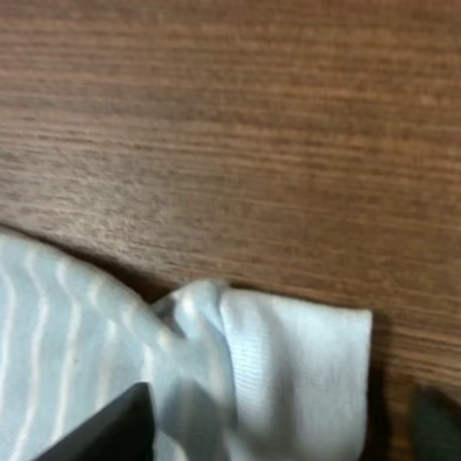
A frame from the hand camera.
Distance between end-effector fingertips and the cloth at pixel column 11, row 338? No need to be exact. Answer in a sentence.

The cloth is located 76 millimetres from the end effector's fingertips.

